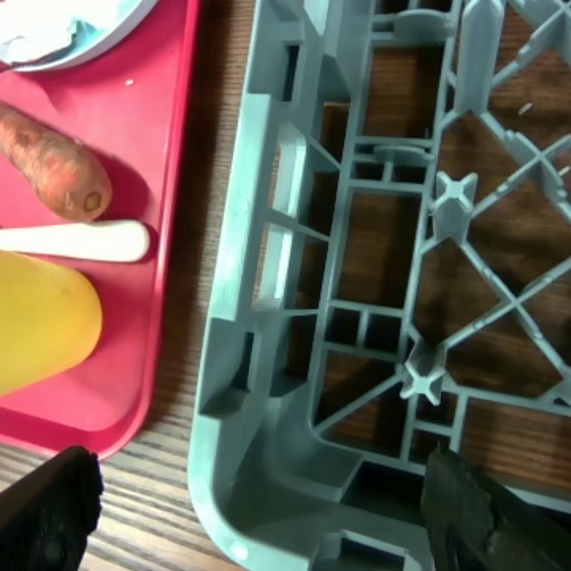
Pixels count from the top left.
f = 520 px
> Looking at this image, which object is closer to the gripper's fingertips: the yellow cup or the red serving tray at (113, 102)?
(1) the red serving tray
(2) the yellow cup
2
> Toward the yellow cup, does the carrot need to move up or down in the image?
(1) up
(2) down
2
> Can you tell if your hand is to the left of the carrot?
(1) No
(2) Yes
1
